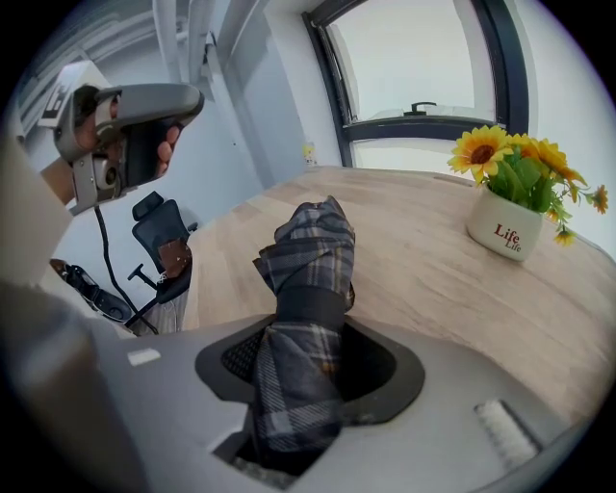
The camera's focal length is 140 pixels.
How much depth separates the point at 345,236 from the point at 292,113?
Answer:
20.9in
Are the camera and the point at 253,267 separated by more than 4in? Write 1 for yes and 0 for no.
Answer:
1
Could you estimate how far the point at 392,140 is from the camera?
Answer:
24.4in
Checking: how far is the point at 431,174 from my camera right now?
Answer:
14.1in
